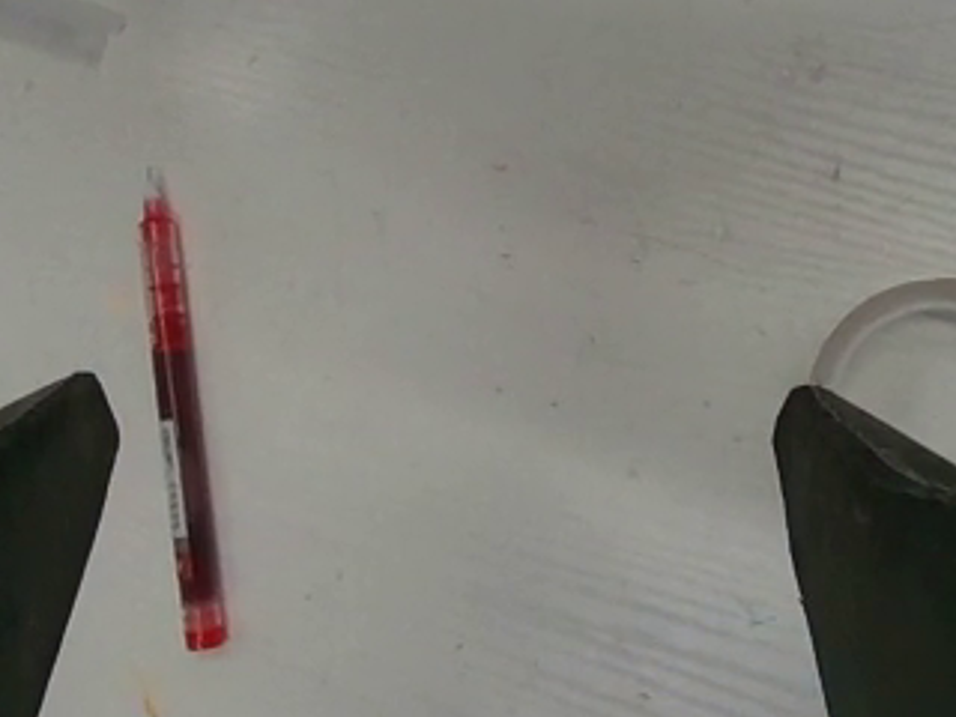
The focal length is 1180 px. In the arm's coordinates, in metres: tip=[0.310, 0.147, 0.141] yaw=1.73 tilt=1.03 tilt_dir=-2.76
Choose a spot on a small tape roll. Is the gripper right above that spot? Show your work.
Small tape roll: pixel (951, 380)
Where the gripper would land: (648, 410)
Gap right in the image ~ 0.065 m
Gap up in the image ~ 0.006 m
Image right, in the arm's axes = (cos(yaw), sin(yaw)) = (cos(1.73), sin(1.73)) = (-0.159, 0.987)
Image up, in the arm's axes = (-sin(yaw), cos(yaw)) = (-0.987, -0.159)
Move = gap right * image right + gap up * image up = 0.065 * (-0.159, 0.987) + 0.006 * (-0.987, -0.159) = (-0.016, 0.063) m
Goal = tip + move = (0.310, 0.147) + (-0.016, 0.063) = (0.294, 0.210) m
Length of the move = sqrt((-0.016)**2 + 0.063**2) = 0.065 m
Lined up (within 0.02 m)? 0.065 >= 0.02, so no
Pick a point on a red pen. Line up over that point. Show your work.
Red pen: pixel (177, 431)
Where the gripper would land: (648, 410)
Gap right in the image ~ -0.120 m
Gap up in the image ~ -0.007 m
Image right, in the arm's axes = (cos(yaw), sin(yaw)) = (cos(1.73), sin(1.73)) = (-0.159, 0.987)
Image up, in the arm's axes = (-sin(yaw), cos(yaw)) = (-0.987, -0.159)
Move = gap right * image right + gap up * image up = -0.120 * (-0.159, 0.987) + (-0.007) * (-0.987, -0.159) = (0.026, -0.117) m
Goal = tip + move = (0.310, 0.147) + (0.026, -0.117) = (0.336, 0.030) m
Length of the move = sqrt(0.026**2 + (-0.117)**2) = 0.120 m
Lined up to begin with (within 0.02 m)? 0.120 >= 0.02, so no
